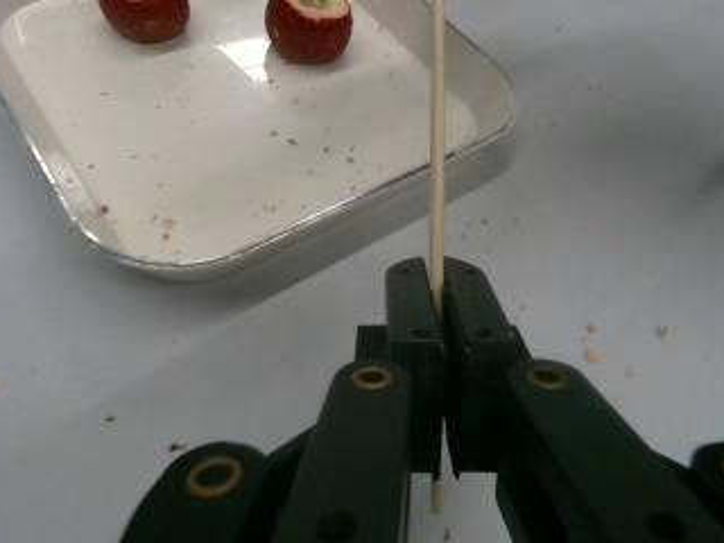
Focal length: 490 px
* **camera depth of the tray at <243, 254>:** 12.0 cm
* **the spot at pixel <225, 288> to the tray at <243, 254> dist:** 1.9 cm
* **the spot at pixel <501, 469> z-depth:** 7.3 cm
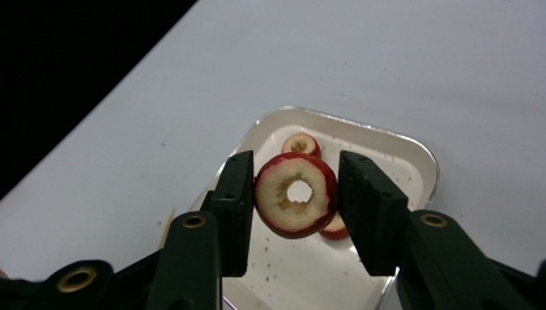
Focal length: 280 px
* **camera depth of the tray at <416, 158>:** 18.7 cm
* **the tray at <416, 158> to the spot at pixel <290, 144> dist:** 8.8 cm
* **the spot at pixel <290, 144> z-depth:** 22.1 cm
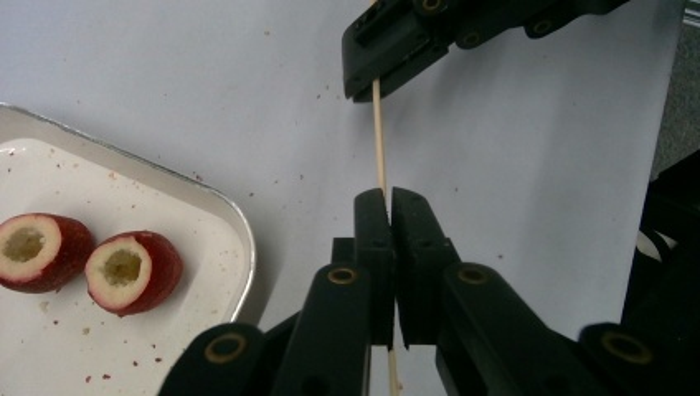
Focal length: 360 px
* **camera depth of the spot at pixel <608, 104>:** 16.2 cm
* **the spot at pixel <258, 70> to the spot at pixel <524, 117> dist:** 12.6 cm
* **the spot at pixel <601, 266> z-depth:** 14.5 cm
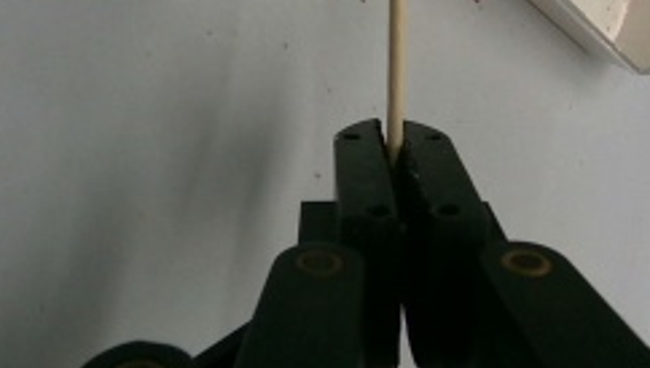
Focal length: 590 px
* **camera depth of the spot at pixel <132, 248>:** 10.4 cm
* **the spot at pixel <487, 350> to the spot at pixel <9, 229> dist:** 7.1 cm
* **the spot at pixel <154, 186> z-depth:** 10.4 cm
